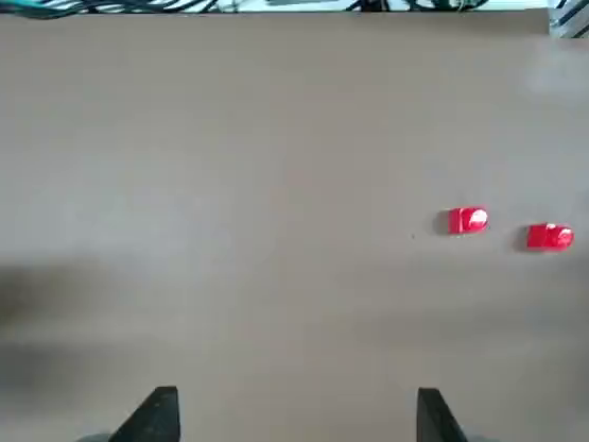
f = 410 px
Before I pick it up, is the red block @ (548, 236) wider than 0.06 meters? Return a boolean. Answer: false
